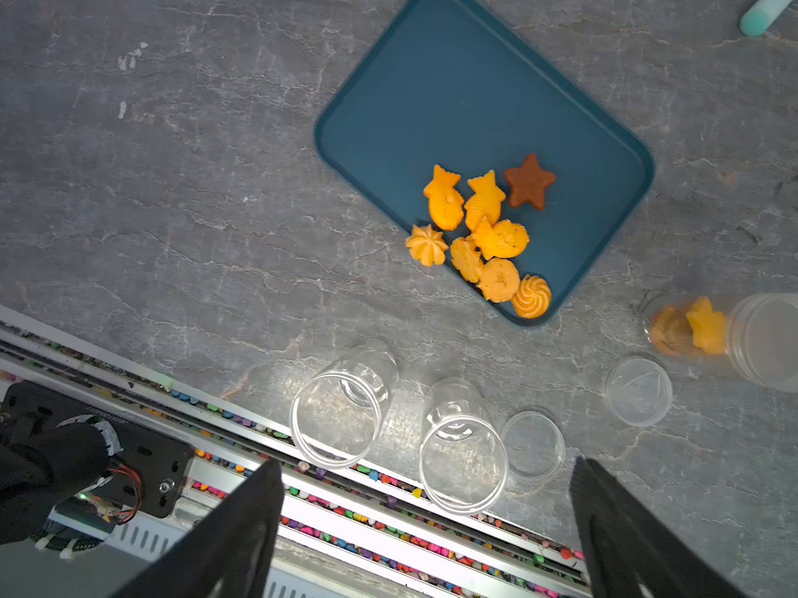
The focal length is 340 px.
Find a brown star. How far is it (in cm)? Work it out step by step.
Pixel: (529, 182)
Edge pixels: (510, 168), (544, 202)
Span in pixels = √((544 - 510)² + (202 - 168)²) = 48 px
Actual span ≈ 4.7 cm
Depth = focal length · actual span / span in pixels = 340 · 4.7 / 48 = 33.3 cm
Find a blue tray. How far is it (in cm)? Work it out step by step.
Pixel: (454, 104)
Edge pixels: (367, 53), (601, 253)
Span in pixels = √((601 - 367)² + (253 - 53)²) = 308 px
Actual span ≈ 31.6 cm
Depth = focal length · actual span / span in pixels = 340 · 31.6 / 308 = 34.9 cm
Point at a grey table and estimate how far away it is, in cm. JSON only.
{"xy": [154, 208], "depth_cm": 35.6}
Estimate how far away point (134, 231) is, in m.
0.36
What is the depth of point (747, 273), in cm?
35.6
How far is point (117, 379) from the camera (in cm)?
35.5
